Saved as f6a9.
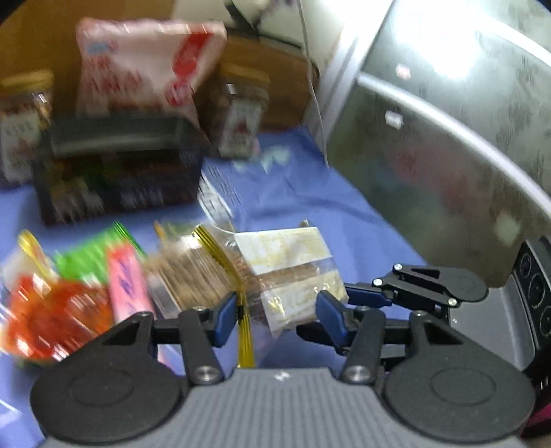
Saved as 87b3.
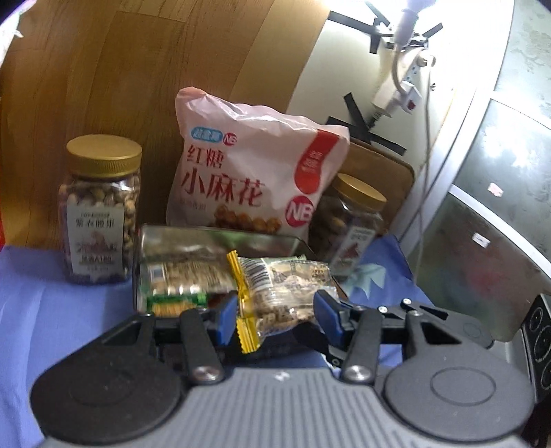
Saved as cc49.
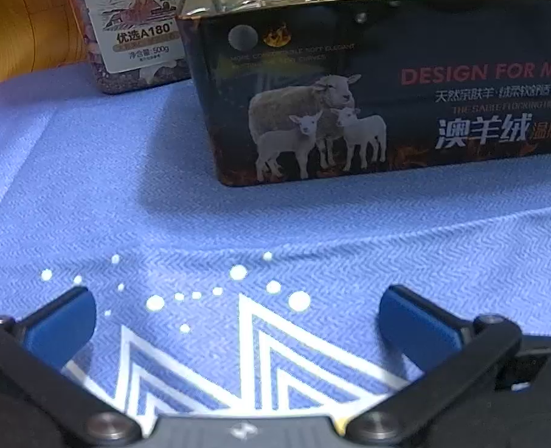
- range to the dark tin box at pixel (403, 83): 0.173 meters
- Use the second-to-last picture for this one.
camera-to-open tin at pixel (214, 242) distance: 0.280 meters
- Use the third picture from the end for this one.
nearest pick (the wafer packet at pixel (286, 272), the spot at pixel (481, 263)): The wafer packet at pixel (286, 272)
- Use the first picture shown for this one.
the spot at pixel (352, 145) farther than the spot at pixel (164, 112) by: 0.260 meters
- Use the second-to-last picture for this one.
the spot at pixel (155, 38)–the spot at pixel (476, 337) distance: 0.425 meters
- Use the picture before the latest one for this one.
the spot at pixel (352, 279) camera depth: 0.449 meters
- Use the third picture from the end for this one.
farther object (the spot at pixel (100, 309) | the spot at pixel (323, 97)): The spot at pixel (323, 97)
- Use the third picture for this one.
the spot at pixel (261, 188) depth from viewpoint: 0.207 meters
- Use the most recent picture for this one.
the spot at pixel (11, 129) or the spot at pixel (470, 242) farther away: The spot at pixel (11, 129)
